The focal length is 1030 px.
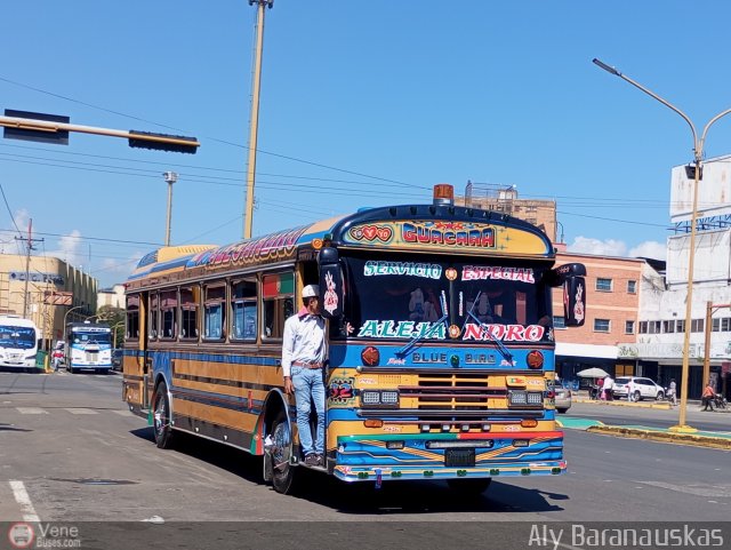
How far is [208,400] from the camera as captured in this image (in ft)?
47.6

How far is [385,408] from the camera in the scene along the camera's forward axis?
10.3 m

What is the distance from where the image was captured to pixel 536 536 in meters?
9.43

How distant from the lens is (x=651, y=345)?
231 ft

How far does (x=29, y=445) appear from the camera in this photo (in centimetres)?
1588

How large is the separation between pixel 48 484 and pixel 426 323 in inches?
186

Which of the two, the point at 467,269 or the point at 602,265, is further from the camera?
the point at 602,265

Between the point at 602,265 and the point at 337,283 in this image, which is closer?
the point at 337,283

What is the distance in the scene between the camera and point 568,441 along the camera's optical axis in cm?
2245

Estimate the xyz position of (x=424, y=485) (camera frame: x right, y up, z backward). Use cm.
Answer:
(76, -273, -1330)

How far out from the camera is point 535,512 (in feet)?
36.3

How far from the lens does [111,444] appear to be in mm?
16750

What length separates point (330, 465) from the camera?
1038 centimetres

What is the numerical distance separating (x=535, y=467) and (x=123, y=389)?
37.2ft

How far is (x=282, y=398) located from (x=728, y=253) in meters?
60.3

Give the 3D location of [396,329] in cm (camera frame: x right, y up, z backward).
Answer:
(32, -57, -1060)

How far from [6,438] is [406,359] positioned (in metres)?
9.12

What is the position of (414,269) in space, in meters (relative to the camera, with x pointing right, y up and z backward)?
(0.51, 0.06, -10.85)

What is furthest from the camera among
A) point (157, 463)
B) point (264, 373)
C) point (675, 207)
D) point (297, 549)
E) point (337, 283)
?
point (675, 207)

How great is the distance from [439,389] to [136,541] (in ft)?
11.6

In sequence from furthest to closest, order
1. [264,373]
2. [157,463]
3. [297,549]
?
[157,463], [264,373], [297,549]

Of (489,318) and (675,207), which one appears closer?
(489,318)

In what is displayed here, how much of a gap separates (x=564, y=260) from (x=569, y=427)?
46713 mm
